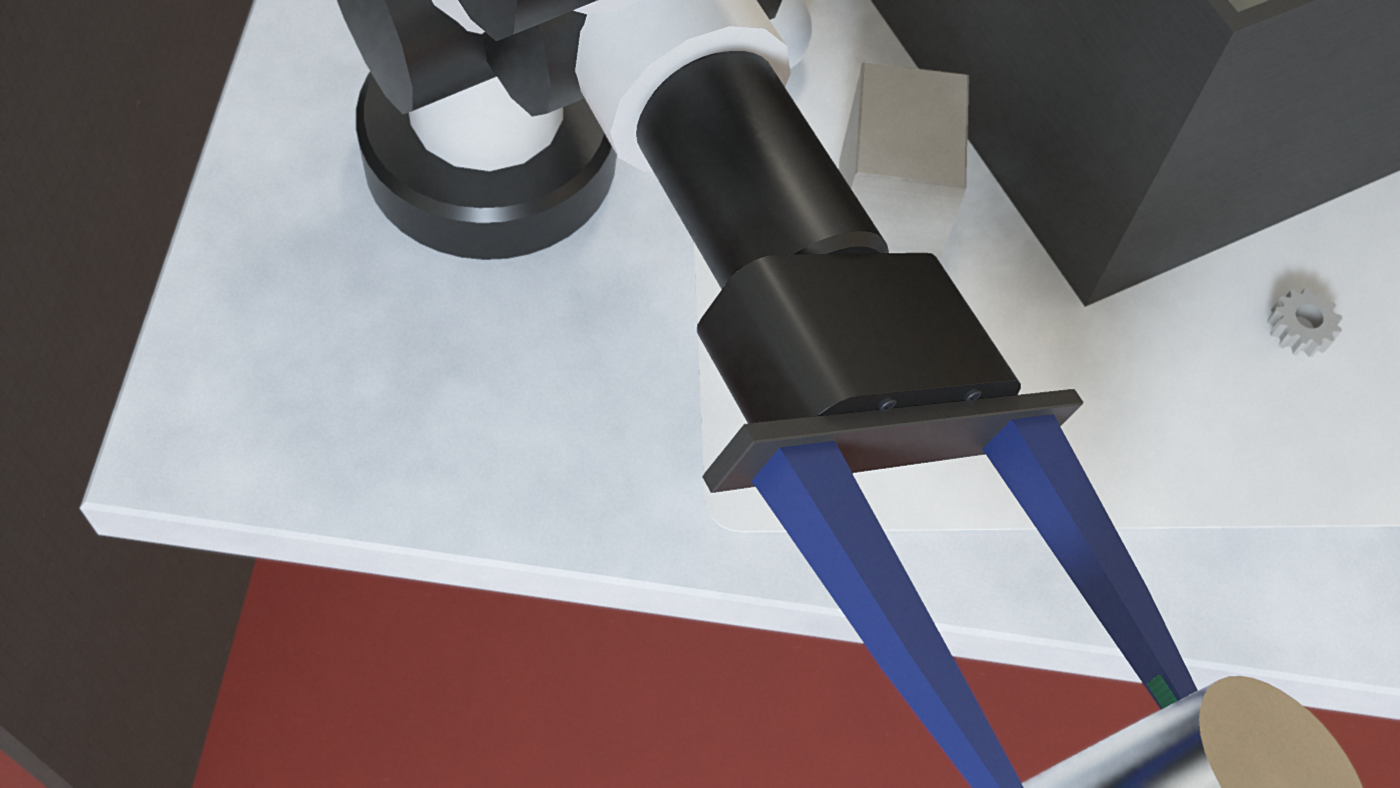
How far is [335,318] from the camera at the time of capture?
0.628 meters

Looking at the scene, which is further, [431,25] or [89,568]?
[89,568]

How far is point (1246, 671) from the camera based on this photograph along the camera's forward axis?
58.4cm

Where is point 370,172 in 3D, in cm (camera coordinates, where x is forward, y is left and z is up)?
(63.0, 13.2, 8.8)

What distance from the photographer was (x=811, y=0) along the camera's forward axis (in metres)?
0.720

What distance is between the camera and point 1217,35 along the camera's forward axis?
1.672 feet

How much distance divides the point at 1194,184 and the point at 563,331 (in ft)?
0.821

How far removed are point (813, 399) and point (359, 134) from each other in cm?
30.0

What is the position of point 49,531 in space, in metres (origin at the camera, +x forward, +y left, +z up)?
(0.893, 0.368, -0.078)

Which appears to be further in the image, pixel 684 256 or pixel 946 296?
pixel 684 256

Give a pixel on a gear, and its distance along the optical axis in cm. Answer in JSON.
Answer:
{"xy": [1299, 332], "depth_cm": 64.1}

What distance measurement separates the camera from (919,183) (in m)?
0.596

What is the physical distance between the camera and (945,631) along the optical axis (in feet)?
1.920

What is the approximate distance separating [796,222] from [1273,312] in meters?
0.296

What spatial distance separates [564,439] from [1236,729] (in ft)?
1.034

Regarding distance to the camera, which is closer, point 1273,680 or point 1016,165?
point 1273,680

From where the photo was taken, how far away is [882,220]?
2.034ft

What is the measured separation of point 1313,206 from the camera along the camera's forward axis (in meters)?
0.681
